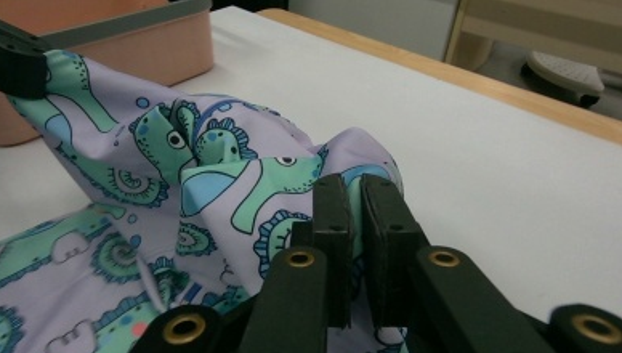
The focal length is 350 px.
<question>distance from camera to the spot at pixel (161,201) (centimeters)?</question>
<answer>19.2 centimeters</answer>
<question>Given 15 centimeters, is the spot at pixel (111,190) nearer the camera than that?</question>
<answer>No</answer>
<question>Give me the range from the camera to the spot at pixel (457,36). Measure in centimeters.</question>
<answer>137.2 centimeters</answer>
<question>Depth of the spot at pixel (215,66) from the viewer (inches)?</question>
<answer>17.6 inches</answer>
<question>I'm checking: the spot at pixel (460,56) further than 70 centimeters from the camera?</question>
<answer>Yes</answer>
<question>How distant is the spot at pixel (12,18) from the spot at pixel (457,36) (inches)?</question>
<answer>54.7 inches</answer>
